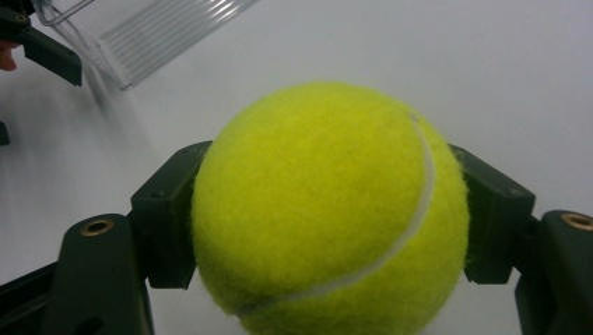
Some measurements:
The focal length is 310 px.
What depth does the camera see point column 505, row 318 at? 13.9 centimetres
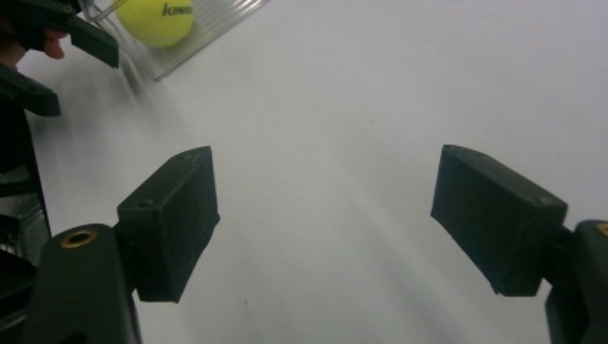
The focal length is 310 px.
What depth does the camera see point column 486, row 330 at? 14.5 centimetres
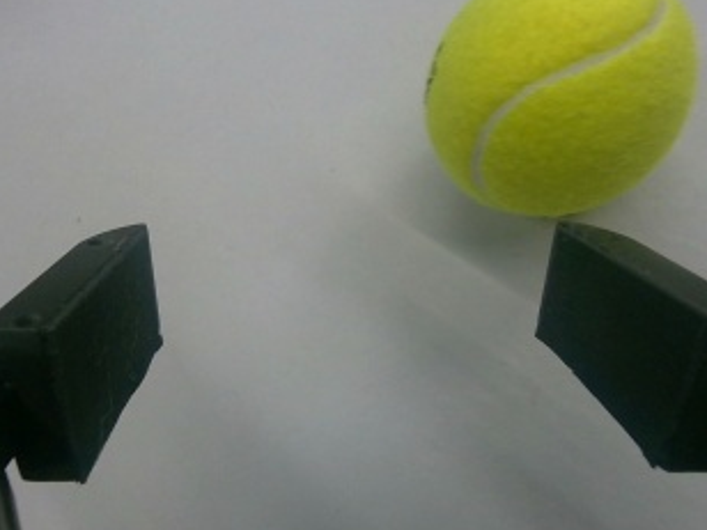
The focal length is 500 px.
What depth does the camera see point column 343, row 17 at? 21.5 centimetres
